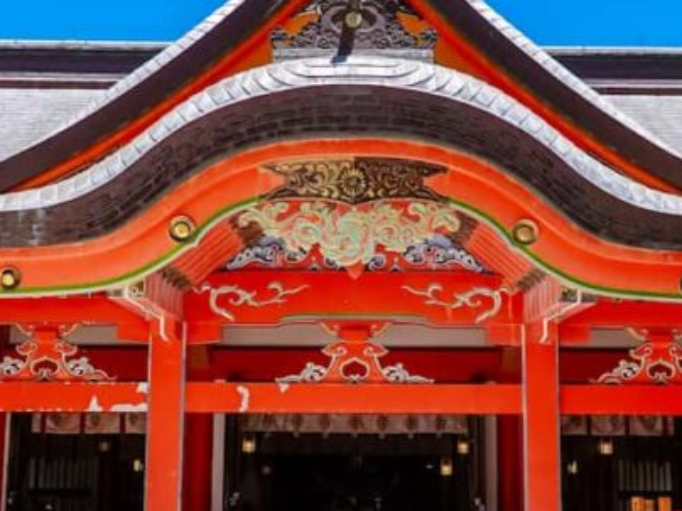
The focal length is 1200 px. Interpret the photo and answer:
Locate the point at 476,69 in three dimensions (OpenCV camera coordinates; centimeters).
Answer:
(112, -152, 982)

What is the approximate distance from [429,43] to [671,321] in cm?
308

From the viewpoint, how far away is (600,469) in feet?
43.8

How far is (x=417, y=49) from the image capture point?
32.1 feet

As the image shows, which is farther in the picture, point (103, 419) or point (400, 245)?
point (103, 419)

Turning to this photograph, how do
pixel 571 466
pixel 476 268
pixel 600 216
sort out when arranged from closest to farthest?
pixel 600 216, pixel 476 268, pixel 571 466

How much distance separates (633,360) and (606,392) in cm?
36

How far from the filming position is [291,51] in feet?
32.2

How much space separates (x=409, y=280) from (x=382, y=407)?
1.12m

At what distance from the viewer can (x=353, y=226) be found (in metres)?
9.55

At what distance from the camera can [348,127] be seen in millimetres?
8635

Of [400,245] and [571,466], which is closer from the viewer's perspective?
[400,245]

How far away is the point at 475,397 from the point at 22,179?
13.4 feet

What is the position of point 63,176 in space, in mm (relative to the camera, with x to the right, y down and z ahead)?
(-2214, -636, 9700)

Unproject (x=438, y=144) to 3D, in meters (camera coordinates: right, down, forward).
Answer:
(0.71, -0.81, 8.75)

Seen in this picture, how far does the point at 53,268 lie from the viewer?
30.7ft

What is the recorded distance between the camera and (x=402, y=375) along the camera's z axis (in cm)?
1020

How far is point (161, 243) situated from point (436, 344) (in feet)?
14.8

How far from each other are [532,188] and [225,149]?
2.28 meters

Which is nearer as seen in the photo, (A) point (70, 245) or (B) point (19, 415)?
(A) point (70, 245)

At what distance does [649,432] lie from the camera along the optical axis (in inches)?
522

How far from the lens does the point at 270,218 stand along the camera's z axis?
9.55m

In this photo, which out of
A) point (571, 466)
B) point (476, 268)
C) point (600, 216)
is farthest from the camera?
point (571, 466)
